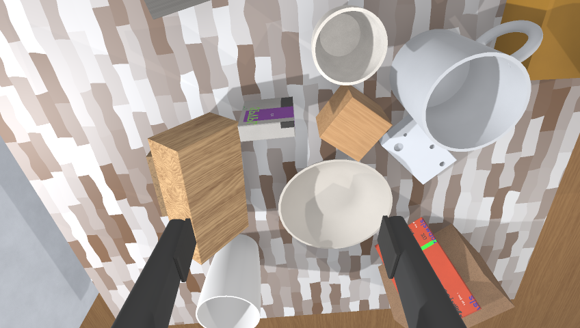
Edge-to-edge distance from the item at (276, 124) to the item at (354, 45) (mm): 50
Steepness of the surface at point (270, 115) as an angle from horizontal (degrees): 90
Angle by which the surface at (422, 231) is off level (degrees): 68
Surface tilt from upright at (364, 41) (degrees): 18
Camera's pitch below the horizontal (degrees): 58
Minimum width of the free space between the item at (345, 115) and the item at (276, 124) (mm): 27
